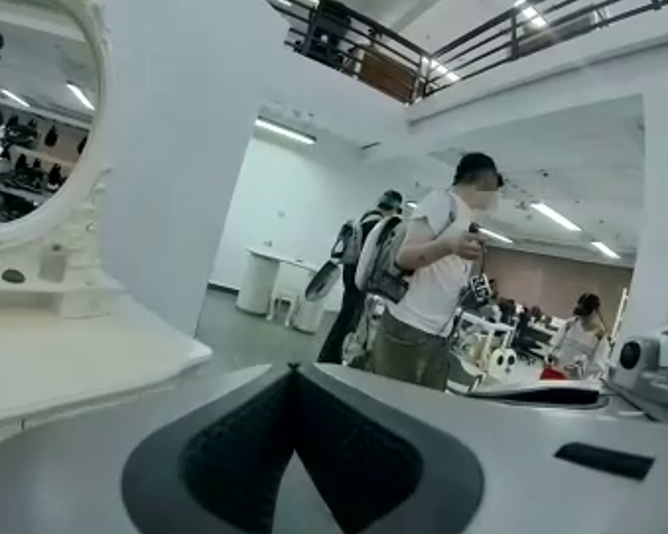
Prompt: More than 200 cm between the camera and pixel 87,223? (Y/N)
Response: N

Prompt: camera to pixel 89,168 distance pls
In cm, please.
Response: about 60.8 cm

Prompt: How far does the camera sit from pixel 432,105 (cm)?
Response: about 272.6 cm

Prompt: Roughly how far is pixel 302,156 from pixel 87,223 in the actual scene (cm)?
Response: about 345.1 cm

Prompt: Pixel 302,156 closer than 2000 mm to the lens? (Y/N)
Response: N

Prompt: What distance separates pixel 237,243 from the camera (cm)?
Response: about 362.1 cm

